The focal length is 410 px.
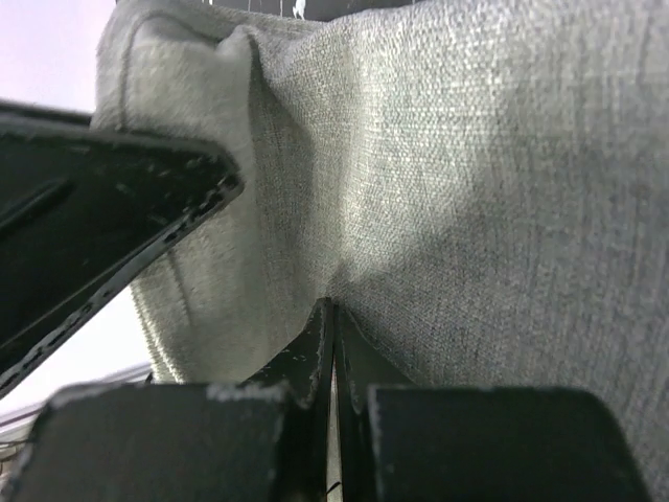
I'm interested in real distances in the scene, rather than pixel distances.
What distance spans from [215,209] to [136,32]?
1.71 inches

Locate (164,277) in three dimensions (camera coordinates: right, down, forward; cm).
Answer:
(-4.4, 0.6, 10.4)

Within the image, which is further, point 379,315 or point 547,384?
point 379,315

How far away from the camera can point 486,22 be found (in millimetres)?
70

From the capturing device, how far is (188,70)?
95 millimetres

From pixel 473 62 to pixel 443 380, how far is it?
7.4 centimetres

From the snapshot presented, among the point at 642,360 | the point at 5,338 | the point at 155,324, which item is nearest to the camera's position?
the point at 642,360

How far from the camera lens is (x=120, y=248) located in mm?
91

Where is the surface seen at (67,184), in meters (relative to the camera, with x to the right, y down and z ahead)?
(-0.056, -0.015, 0.083)

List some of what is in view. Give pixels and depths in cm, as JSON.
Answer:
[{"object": "napkin", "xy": [502, 188], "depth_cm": 7.7}]

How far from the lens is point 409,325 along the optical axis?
0.11 metres

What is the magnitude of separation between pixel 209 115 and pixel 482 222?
0.07 metres

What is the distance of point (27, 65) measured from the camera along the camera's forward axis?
0.42 meters

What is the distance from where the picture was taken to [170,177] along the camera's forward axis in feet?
0.30

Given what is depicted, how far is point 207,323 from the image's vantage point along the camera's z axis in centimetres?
11.8

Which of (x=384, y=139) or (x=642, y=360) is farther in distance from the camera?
(x=384, y=139)

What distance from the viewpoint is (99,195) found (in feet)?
0.28

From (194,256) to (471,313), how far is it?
2.80 inches
